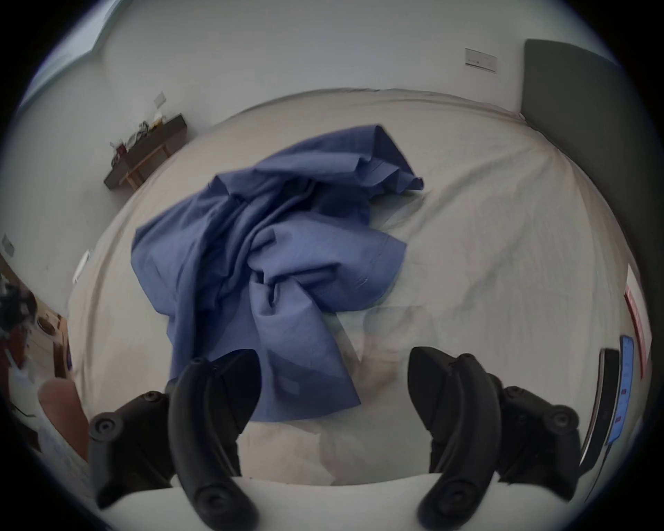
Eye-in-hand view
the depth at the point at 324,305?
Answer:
About 137 millimetres.
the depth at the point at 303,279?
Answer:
About 137 millimetres.
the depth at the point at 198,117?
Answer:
About 976 millimetres.
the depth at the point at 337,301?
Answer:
About 136 millimetres.
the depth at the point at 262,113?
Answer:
About 729 millimetres.
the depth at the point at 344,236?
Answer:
About 143 millimetres.
